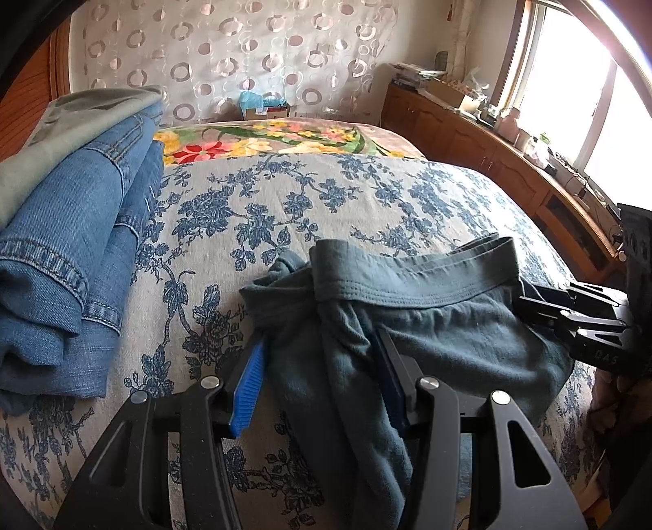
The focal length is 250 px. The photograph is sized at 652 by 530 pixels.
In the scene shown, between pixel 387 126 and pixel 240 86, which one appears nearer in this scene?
pixel 240 86

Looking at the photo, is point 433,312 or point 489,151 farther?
point 489,151

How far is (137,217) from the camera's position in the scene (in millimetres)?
135

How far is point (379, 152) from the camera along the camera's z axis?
2.981 ft

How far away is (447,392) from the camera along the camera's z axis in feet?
0.224

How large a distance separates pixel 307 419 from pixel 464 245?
7.06 inches

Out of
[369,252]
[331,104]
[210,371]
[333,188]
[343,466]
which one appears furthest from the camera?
[331,104]

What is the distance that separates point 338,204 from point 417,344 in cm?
13.4

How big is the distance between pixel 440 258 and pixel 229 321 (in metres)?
0.145

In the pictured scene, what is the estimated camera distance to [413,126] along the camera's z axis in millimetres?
1476

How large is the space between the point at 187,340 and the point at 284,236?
0.312 ft

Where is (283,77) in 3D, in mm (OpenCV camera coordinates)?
(-240, -1337, 1302)

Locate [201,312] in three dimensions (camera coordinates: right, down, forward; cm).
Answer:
(-6.4, 2.0, 12.8)

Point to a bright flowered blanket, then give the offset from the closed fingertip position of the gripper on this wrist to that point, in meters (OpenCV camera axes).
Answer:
[265, 141], offset (-0.194, -0.526, 0.683)

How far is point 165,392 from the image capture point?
9.8 centimetres

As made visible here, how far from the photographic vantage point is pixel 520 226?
26.7 centimetres

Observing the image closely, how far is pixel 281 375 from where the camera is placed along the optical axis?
0.105 metres

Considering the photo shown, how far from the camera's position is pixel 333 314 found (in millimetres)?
111

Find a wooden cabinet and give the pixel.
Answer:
(489, 151)
